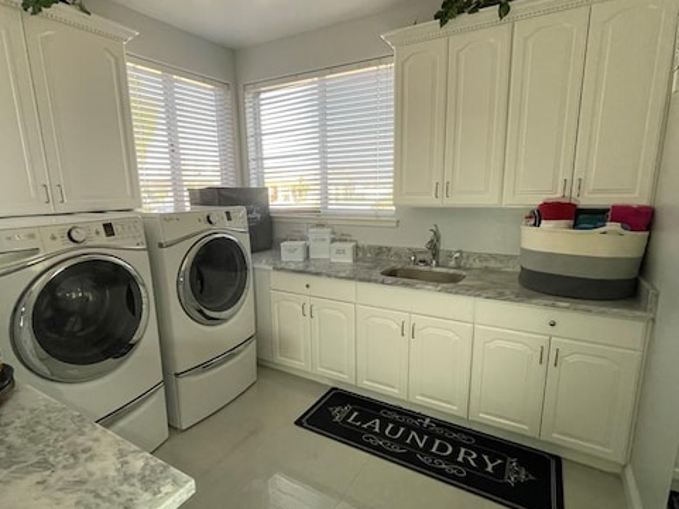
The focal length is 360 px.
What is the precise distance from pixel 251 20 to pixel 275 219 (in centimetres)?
151

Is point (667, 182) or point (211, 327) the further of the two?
point (211, 327)

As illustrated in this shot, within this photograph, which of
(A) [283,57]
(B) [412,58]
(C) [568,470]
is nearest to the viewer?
(C) [568,470]

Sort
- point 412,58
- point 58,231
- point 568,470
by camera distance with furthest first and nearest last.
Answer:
point 412,58 > point 568,470 > point 58,231

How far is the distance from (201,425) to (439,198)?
2011mm

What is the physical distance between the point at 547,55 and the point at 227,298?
2263 millimetres

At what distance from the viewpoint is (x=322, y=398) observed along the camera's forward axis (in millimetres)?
2445

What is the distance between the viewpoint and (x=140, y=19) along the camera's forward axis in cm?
252

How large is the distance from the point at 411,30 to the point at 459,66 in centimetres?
37

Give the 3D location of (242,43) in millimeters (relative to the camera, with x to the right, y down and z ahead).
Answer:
(-814, -1769, 3039)

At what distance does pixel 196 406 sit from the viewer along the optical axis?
217cm

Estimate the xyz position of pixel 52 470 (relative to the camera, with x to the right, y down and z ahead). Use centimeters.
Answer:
(-53, 40, 66)

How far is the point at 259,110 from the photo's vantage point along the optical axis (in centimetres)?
321

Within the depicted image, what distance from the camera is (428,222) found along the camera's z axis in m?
2.58

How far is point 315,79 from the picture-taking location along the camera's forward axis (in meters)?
2.89

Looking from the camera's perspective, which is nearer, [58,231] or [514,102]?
[58,231]

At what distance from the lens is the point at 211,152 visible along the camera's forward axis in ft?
10.4

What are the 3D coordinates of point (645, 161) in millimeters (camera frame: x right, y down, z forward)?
(1429, -434, 1701)

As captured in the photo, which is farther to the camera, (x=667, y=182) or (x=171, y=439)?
(x=171, y=439)

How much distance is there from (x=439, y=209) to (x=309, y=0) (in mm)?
1606

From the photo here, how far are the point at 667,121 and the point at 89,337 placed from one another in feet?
9.27

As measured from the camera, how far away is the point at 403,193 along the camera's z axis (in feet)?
7.72

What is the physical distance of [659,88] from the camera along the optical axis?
1.64 m
